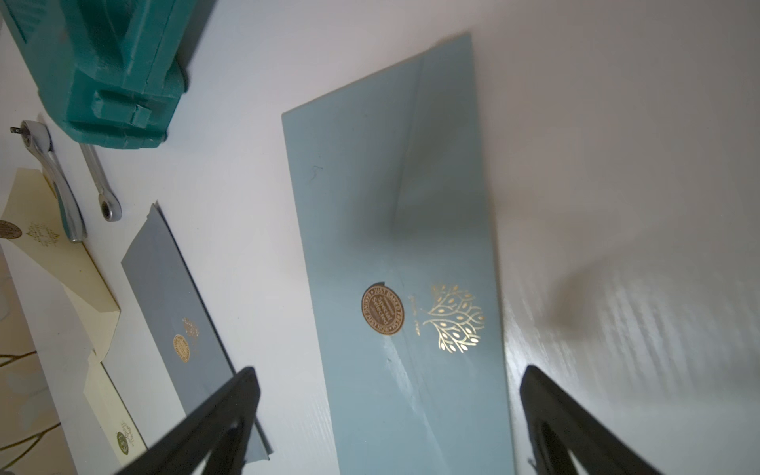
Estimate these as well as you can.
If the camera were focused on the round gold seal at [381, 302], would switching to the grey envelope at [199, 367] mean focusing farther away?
yes
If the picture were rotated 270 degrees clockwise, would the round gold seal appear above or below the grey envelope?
above
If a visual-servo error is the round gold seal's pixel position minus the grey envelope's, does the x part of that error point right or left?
right
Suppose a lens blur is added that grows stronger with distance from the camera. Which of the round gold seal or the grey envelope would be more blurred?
the grey envelope
